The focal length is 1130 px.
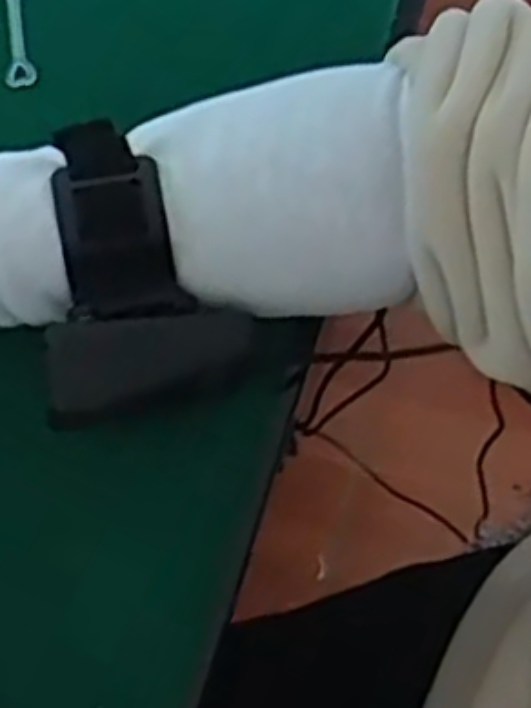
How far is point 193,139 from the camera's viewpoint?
383 mm

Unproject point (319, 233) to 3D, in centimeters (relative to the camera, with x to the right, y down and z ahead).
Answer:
(1.9, -4.1, 38.3)

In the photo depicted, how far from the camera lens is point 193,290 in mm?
393

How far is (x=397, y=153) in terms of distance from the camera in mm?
377

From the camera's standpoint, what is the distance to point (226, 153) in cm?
38.1

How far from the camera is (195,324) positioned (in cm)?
39.0

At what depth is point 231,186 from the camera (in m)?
0.378

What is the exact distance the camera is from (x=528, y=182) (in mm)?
333

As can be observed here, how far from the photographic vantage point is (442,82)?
1.205 feet

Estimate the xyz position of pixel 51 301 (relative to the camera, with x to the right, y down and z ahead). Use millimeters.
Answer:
(-73, -18, 390)

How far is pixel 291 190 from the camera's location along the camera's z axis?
38.0cm
